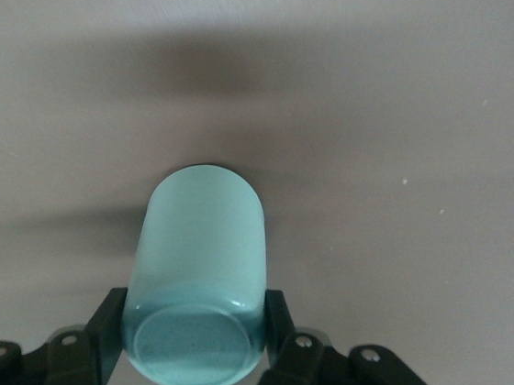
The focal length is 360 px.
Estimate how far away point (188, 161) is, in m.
0.194
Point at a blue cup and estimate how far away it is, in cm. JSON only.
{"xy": [195, 333], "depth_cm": 13.0}
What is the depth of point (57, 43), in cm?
17.0
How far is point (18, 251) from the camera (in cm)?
21.9
